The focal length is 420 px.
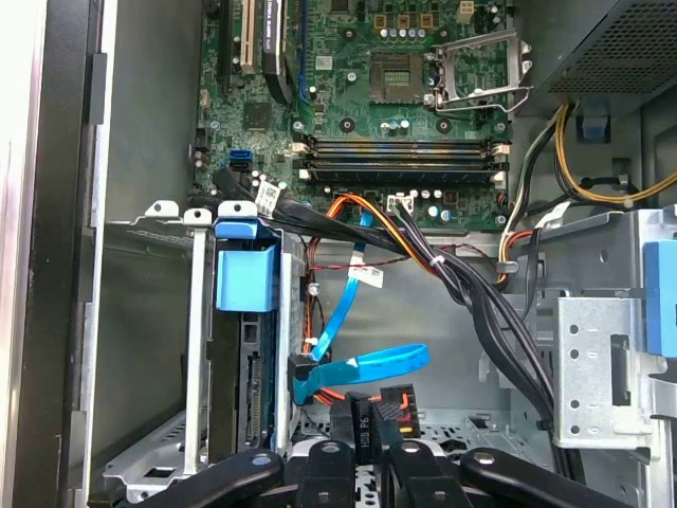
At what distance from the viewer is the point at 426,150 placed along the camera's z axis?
1.033 feet

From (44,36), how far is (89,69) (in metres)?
0.022

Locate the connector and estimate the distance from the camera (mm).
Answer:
(370, 416), 154 mm

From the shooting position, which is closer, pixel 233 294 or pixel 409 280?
pixel 233 294

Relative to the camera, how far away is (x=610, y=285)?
0.190m

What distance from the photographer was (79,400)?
0.171 metres

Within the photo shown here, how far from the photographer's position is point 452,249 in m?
0.323

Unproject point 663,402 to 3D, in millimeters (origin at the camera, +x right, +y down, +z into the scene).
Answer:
(130, 57, 164)

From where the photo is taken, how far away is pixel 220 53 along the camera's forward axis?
331mm

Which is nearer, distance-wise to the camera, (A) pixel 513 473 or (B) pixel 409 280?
(A) pixel 513 473

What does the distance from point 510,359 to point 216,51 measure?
1.023ft

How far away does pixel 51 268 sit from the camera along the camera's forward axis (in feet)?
0.553

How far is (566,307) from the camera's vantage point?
16.9 cm

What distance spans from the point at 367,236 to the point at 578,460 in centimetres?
15.8

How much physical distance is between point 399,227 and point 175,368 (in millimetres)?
190

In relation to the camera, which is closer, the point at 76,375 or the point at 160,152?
the point at 76,375

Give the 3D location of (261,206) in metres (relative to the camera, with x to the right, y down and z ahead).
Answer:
(-0.046, -0.032, 0.259)

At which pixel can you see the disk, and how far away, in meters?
(252, 361), 0.185 meters

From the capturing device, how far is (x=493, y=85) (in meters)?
0.322
